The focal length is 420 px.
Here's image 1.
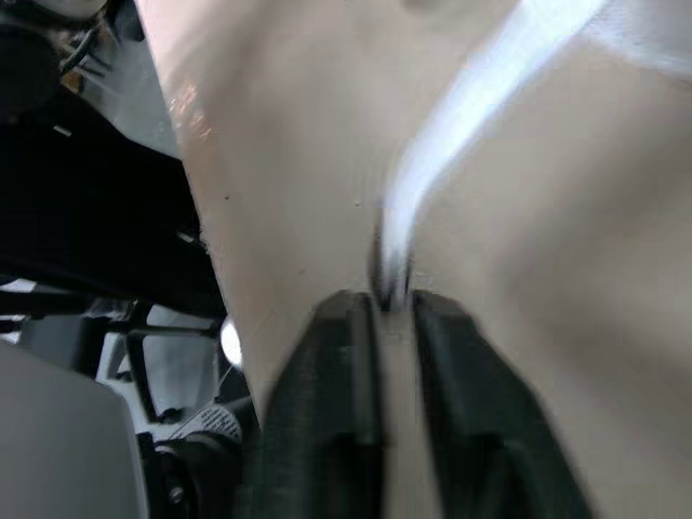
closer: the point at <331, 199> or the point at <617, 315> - The point at <617, 315>
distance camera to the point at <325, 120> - 17 centimetres
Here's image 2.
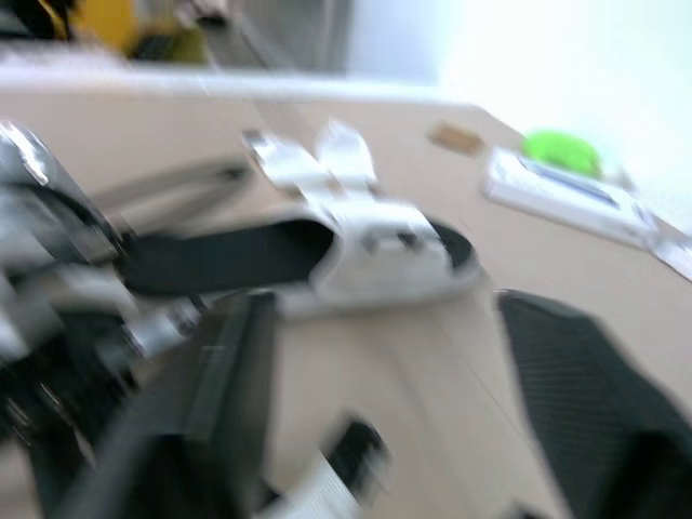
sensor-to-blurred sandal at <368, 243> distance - 26 centimetres
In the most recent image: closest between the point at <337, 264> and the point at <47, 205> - The point at <47, 205>
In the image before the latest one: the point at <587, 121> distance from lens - 11 centimetres
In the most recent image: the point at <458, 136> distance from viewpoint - 64 centimetres
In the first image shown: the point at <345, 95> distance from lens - 17 centimetres
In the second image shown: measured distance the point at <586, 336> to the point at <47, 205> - 19 centimetres
